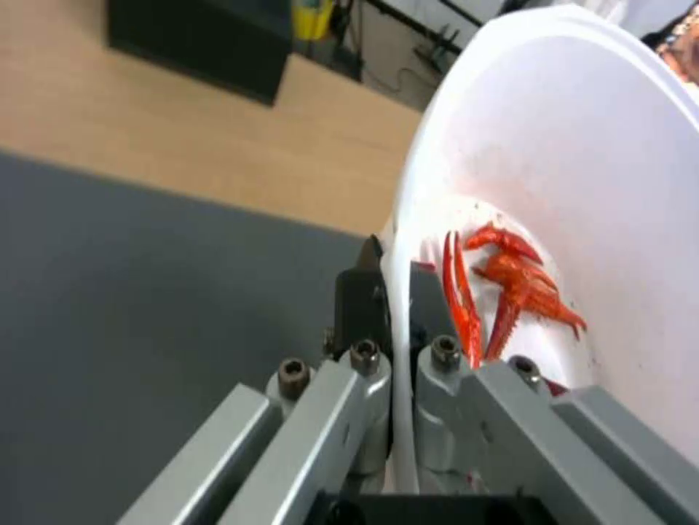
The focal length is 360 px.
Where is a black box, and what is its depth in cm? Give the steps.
Location: (231, 44)
Edges: (127, 52), (289, 52)
Span in the image = 289 - 127 = 162 px
True span: about 19.1 cm
Distance from the camera = focal length * true span / span in the image = 360 * 19.1 / 162 = 42.4 cm
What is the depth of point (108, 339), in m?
0.289
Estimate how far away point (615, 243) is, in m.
0.210
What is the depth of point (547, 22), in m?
0.158
